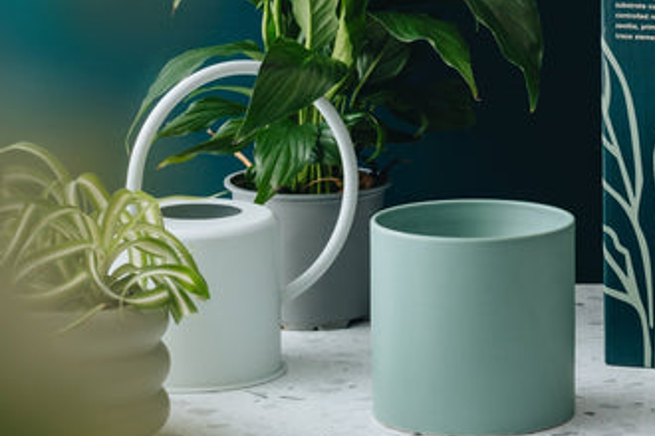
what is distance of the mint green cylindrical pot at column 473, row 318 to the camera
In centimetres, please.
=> Approximately 128.5 centimetres
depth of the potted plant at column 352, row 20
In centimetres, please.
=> Approximately 150.0 centimetres
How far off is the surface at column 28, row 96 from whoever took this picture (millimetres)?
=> Approximately 673 millimetres
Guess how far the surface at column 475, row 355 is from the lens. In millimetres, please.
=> Approximately 1287 millimetres
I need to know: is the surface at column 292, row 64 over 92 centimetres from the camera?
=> Yes
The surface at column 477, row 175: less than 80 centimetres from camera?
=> No
